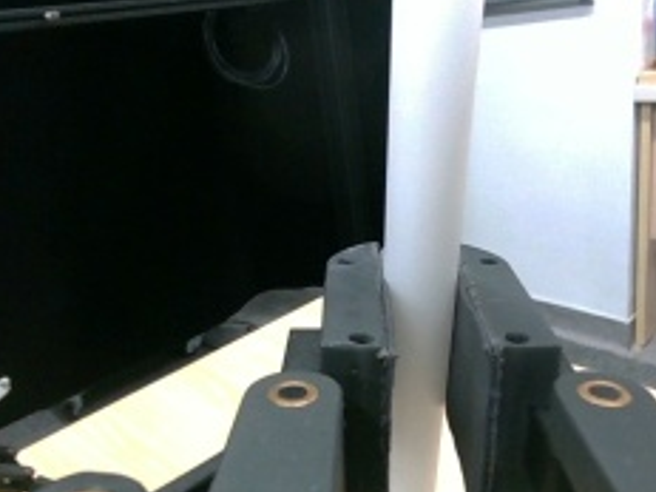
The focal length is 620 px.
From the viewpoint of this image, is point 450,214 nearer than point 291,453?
No

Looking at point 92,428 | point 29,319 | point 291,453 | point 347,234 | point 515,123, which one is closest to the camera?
point 291,453

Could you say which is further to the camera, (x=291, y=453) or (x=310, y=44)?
(x=310, y=44)

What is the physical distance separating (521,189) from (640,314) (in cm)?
49.0

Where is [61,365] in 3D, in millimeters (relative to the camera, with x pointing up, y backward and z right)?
(-306, -1611, -682)

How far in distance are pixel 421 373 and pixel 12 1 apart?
1.59m

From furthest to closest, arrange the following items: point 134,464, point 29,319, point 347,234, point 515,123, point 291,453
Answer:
point 347,234 > point 515,123 > point 29,319 > point 134,464 > point 291,453

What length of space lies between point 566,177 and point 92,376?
1.41 metres

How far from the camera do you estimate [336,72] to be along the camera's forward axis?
5.872 feet

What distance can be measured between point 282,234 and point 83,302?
2.069 feet

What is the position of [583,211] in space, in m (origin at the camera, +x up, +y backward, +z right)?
(0.096, -1.698, 0.719)

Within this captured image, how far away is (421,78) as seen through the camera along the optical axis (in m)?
0.08

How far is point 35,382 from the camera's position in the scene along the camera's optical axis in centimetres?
157.7

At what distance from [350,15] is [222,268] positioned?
82.9cm

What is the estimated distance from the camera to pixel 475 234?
6.664 feet

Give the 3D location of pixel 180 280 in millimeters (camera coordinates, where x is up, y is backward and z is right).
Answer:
(-98, -1787, -419)

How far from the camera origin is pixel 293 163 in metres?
1.95

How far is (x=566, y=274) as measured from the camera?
1808 mm

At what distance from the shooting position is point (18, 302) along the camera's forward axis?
151.9cm

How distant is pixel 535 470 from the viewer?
7.7 centimetres

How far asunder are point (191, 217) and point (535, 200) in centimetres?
100.3

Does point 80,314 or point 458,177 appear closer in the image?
point 458,177

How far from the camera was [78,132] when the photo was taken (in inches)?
60.80
